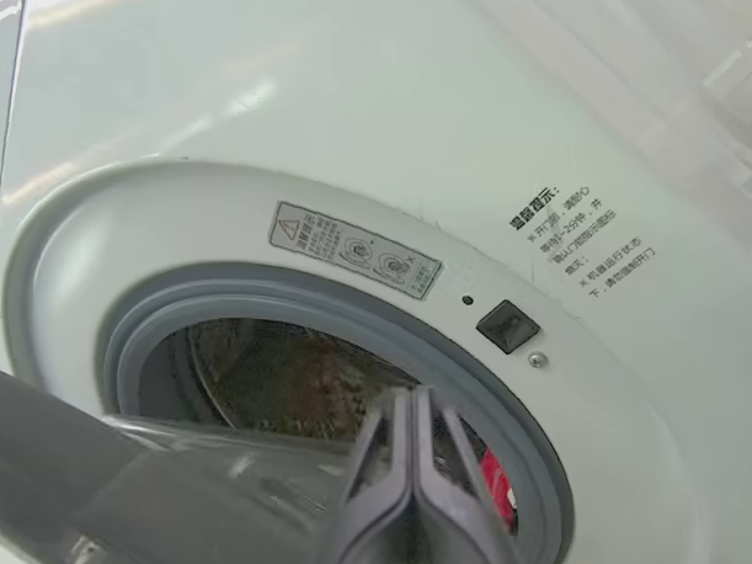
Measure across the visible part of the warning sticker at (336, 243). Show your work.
Physical size ≈ 7.4 cm
Endpoints: (273, 220), (433, 280)
Size in pixels = √((433 - 273)² + (280 - 220)²) = 171 px
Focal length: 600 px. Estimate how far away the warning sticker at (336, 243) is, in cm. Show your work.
Depth = focal length · physical size / size in pixels = 600 · 7.4 / 171 = 26.0 cm
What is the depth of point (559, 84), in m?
0.18
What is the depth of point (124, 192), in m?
0.27
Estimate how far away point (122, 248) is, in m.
0.30
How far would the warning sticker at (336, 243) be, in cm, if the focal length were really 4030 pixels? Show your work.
Depth = focal length · physical size / size in pixels = 4030 · 7.4 / 171 = 174.4 cm
